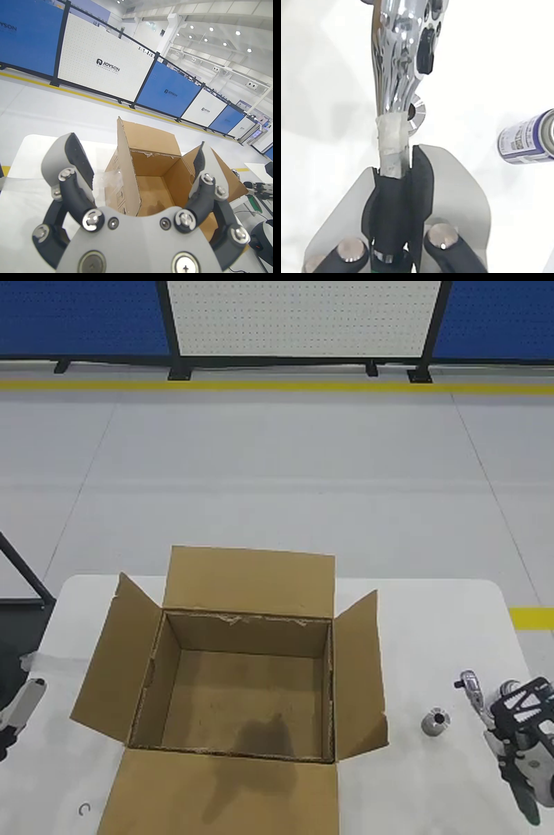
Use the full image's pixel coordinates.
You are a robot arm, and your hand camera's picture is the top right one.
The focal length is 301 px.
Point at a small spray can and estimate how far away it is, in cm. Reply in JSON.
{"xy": [541, 136], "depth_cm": 24.6}
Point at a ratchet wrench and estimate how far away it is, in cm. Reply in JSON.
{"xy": [407, 31], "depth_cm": 10.2}
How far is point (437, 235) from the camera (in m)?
0.09
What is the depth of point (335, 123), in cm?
32.8
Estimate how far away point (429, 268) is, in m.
0.09
